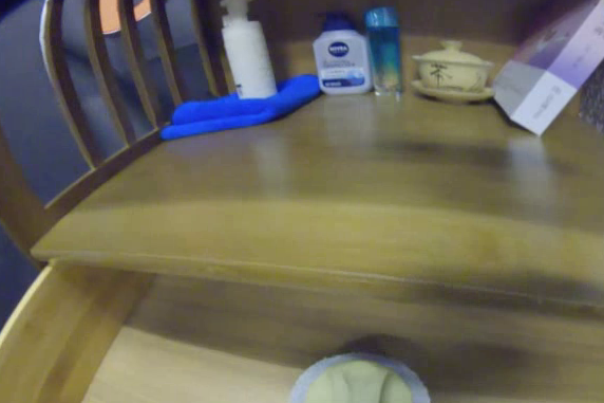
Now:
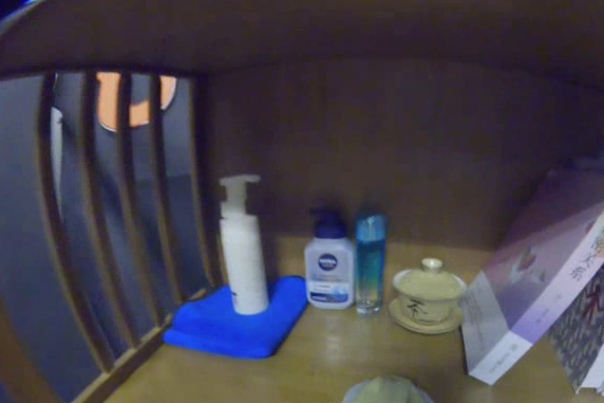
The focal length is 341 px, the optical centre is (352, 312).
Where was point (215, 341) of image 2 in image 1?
[218, 119]
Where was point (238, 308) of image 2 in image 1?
[243, 95]
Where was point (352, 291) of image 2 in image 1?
[368, 75]
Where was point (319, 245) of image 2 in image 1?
[328, 37]
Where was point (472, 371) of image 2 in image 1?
[513, 116]
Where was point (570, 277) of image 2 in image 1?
[594, 34]
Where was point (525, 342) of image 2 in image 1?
[566, 85]
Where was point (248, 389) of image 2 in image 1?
[251, 144]
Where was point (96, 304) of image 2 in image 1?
hidden
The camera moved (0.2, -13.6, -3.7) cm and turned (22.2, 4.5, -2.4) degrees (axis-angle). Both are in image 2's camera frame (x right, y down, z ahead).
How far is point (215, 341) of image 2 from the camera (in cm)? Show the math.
Same point in image 1: (218, 119)
Lens distortion: too large to triangulate
Depth ≈ 33.7 cm
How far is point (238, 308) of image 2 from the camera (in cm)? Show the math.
Same point in image 1: (243, 95)
Lens distortion: too large to triangulate
Depth ≈ 38.7 cm
